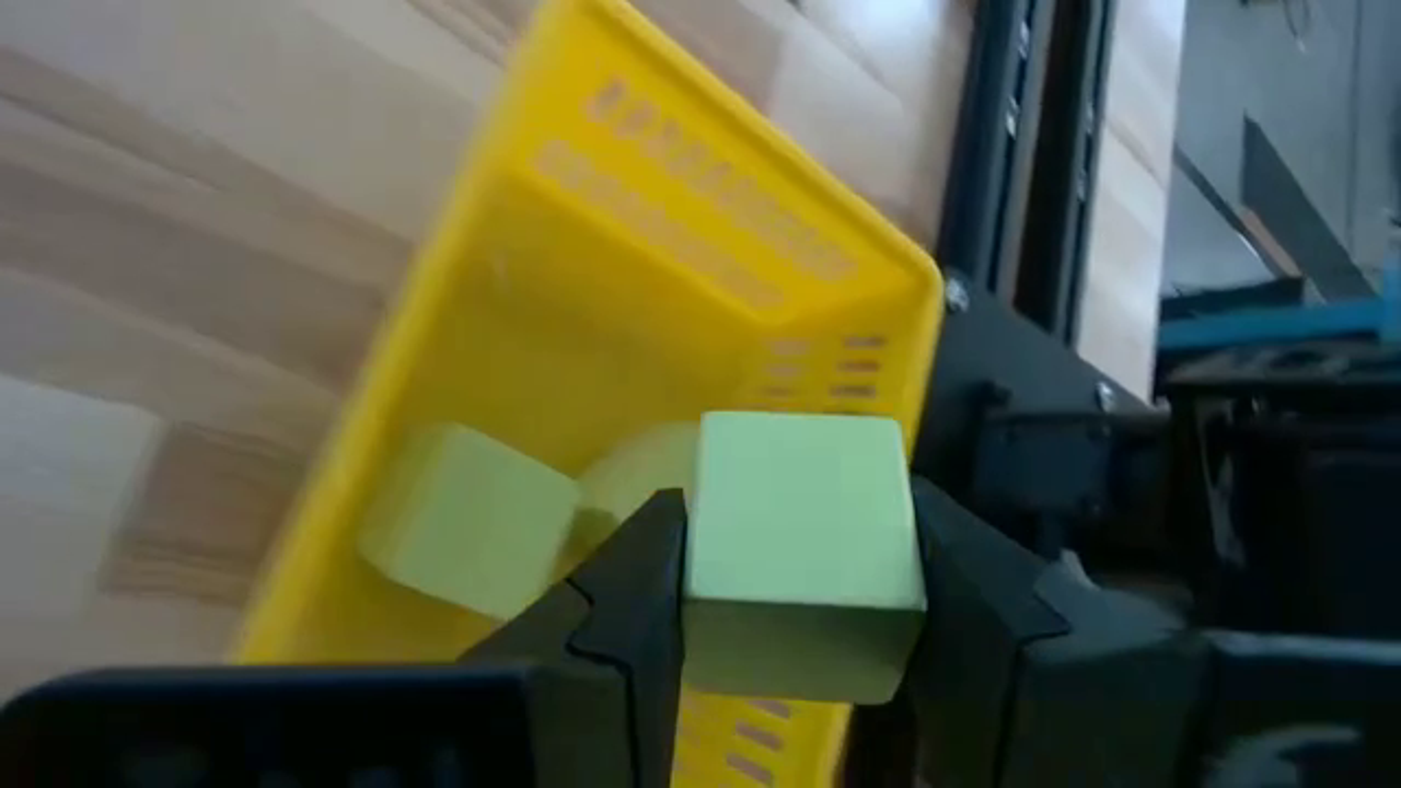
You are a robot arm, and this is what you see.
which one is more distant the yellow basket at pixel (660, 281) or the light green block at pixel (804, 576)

The yellow basket.

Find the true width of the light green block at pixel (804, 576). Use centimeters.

2.7 cm.

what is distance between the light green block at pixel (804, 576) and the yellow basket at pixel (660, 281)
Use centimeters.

12.7 cm.

